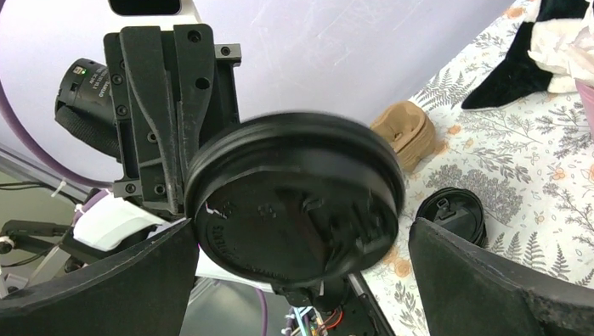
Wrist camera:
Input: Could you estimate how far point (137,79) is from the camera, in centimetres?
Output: About 19.4 centimetres.
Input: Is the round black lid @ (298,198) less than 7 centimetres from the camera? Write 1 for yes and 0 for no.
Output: 0
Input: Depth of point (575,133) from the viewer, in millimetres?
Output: Roughly 481 millimetres.
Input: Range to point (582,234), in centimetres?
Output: It's 41.0 centimetres away.
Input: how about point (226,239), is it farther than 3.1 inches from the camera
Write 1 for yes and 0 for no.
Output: 1
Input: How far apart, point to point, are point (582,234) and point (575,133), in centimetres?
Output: roughly 14.9 centimetres
